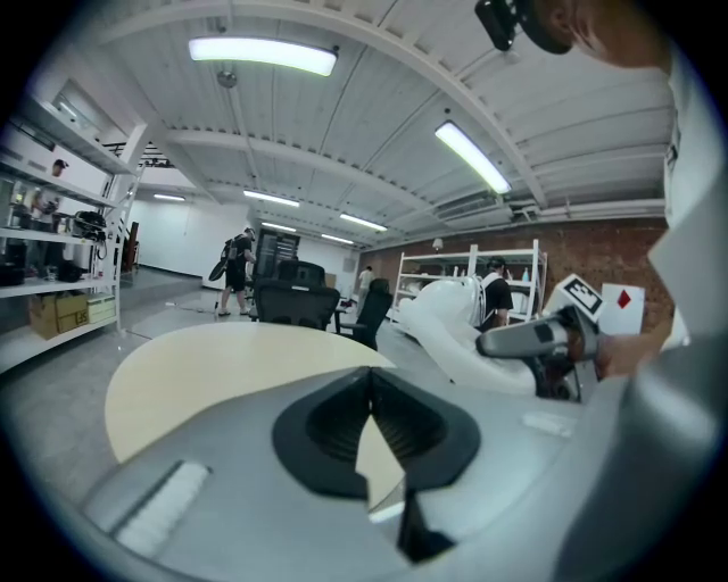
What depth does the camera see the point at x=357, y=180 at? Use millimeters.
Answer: 2493 millimeters.
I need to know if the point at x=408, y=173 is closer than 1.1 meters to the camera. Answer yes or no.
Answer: No.
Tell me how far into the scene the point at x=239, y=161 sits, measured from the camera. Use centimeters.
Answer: 228.1 centimeters.
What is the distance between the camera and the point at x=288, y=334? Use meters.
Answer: 0.822 meters.
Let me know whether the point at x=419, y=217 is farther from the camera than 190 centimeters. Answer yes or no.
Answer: Yes.
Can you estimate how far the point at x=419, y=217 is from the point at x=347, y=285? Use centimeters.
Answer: 328.7 centimeters.
